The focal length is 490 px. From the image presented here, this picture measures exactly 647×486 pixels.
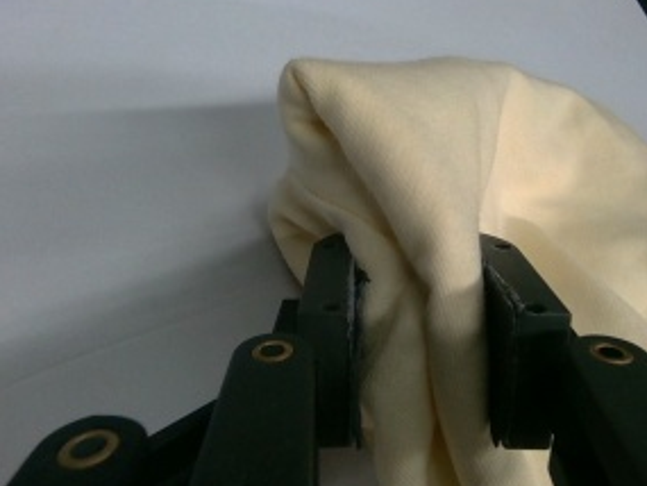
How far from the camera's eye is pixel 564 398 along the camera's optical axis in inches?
2.74

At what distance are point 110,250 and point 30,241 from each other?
0.045 ft

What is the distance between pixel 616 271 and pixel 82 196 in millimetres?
138

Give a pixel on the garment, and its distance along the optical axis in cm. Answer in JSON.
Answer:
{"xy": [521, 185], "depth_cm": 14.6}

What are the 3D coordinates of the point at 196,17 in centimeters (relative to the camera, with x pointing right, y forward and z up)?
(-3.6, 14.4, 6.4)

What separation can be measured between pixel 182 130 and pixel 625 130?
15.7 cm

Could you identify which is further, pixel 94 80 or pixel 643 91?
pixel 643 91

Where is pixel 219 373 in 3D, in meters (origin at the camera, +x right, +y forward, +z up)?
(-0.022, 0.106, -0.028)

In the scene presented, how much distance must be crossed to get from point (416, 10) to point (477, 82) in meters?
0.112

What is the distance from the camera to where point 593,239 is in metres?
0.144

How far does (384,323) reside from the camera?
8.8 centimetres

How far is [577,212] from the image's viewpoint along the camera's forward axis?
0.155 metres

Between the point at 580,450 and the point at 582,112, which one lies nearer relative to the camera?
the point at 580,450

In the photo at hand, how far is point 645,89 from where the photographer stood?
0.333 meters

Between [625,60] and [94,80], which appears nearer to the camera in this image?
[94,80]

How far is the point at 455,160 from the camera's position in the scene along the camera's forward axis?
90mm

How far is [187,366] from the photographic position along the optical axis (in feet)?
0.340

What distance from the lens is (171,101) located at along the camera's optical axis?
0.419 ft
